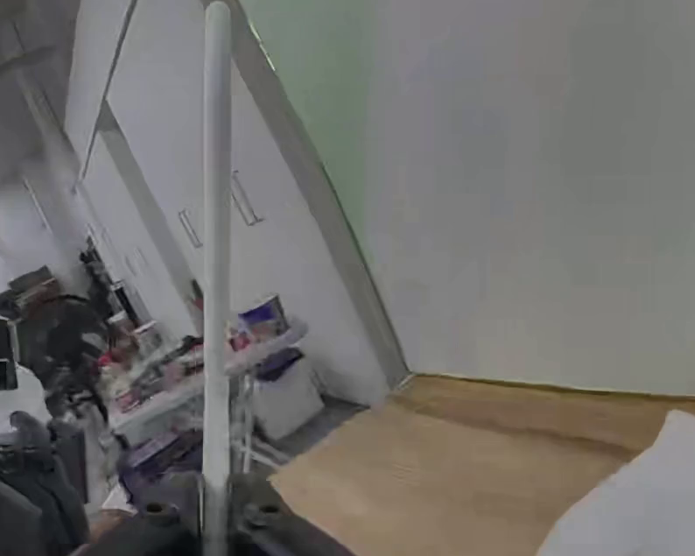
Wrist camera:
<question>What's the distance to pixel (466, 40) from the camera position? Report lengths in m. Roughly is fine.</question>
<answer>Roughly 0.47 m.</answer>
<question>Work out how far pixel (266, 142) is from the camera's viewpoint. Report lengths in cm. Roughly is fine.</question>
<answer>Roughly 191 cm.</answer>
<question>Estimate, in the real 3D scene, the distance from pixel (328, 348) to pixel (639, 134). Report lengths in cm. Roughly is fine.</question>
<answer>Roughly 201 cm.</answer>
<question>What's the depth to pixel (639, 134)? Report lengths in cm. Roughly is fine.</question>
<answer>Roughly 39 cm.</answer>
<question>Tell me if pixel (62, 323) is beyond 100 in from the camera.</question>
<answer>No.</answer>
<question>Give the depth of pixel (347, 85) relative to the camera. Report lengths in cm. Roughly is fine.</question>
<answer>Roughly 63 cm.</answer>
